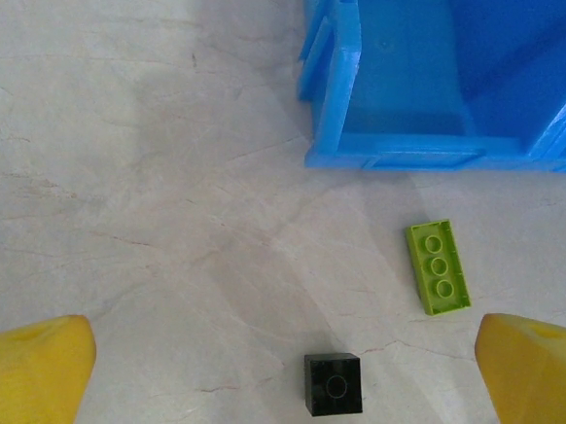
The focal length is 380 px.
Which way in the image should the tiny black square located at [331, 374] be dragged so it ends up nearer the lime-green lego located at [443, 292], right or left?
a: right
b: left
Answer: a
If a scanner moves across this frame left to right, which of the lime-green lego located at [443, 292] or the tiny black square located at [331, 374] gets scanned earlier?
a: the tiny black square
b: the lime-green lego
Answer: a
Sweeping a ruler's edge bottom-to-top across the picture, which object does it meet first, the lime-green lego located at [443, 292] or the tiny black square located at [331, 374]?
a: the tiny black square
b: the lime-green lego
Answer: a
